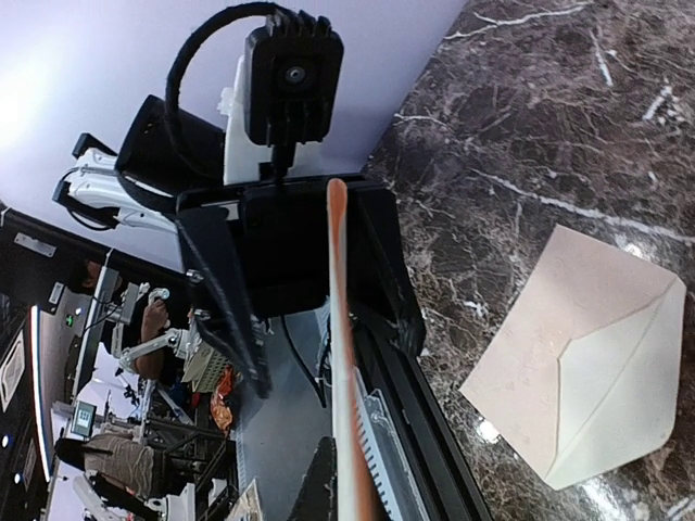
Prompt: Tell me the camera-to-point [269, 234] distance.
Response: The depth is 17.6 centimeters.

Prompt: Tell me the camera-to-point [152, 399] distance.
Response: The depth is 321.0 centimeters.

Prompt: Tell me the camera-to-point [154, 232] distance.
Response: The depth is 66.0 centimeters.

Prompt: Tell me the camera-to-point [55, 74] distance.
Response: The depth is 45.9 centimeters.

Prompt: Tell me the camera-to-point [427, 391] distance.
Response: The depth is 32.8 centimeters.

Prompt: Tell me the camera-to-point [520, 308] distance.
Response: The depth is 27.0 centimeters.

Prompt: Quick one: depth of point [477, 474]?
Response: Looks like 24.4 centimeters.

